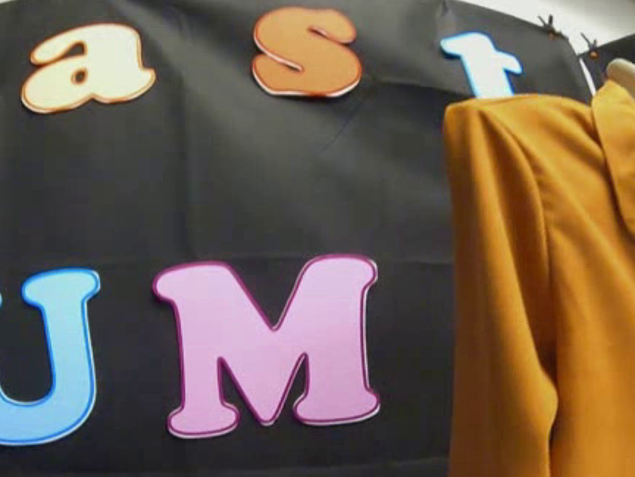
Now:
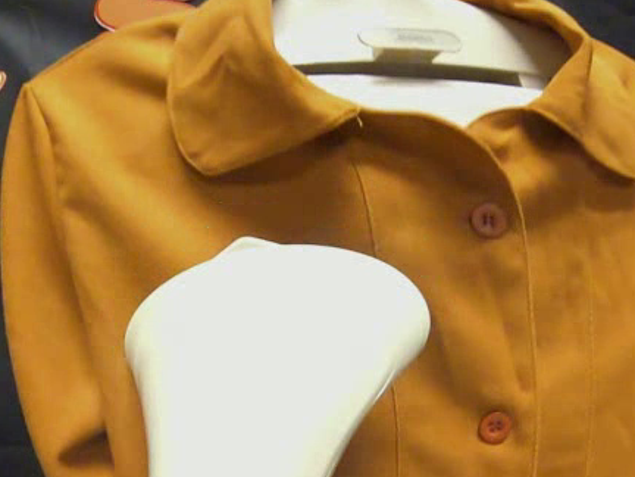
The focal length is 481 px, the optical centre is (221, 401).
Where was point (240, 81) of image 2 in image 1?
out of view
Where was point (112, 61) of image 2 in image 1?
[553, 121]
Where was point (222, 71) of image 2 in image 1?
out of view
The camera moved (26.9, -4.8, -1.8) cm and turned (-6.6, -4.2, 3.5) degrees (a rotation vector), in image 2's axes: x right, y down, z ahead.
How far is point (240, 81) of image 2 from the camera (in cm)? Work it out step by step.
Same point in image 1: out of view, so can't triangulate
Depth by eye ≈ 14.4 cm
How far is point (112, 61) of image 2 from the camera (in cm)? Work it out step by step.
Same point in image 1: (553, 121)
Lens distortion: too large to triangulate
Depth by eye ≈ 17.7 cm
